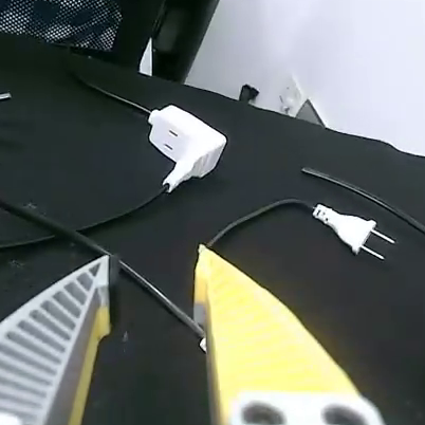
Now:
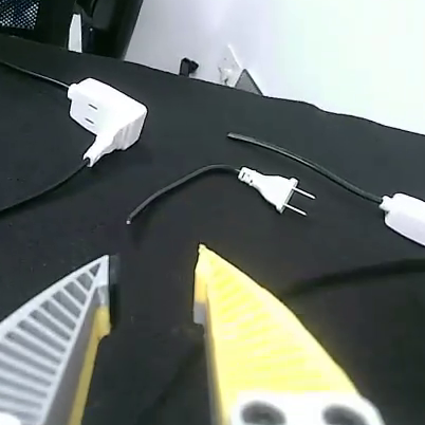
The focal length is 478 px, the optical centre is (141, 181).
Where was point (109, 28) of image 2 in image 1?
[172, 50]
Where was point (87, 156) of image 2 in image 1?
[166, 182]
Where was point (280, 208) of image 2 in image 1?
[356, 250]
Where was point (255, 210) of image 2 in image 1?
[329, 250]
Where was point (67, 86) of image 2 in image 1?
[148, 111]
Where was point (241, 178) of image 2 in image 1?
[316, 215]
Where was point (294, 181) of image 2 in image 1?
[372, 223]
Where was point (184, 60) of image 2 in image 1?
[245, 87]
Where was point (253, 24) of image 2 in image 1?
[319, 56]
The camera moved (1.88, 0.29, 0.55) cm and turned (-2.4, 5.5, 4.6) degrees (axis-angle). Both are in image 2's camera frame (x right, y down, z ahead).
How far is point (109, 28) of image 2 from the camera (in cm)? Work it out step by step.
Same point in image 1: (172, 50)
Lens distortion: small
With the camera's turn undone = (172, 50) rotated by (2.4, -5.5, -4.6) degrees = (115, 28)
Disparity in x = 115 − 109 = 6 px, too small to triangulate
Depth by eye ≈ 158.5 cm
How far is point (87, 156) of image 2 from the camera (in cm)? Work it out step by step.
Same point in image 1: (166, 182)
Lens distortion: small
With the camera's turn undone = (166, 182) rotated by (2.4, -5.5, -4.6) degrees = (119, 162)
Disparity in x = 119 − 87 = 32 px
Pixels from centre = 119 − 141 = -22 px
Depth = (focal length × move right − pixels from centre × move ahead) / disparity = (478 × 1.88 − (-22) × 0.55) / 32 = (898.64 − (-12.1)) / 32 = 910.74 / 32 = 28.5 cm
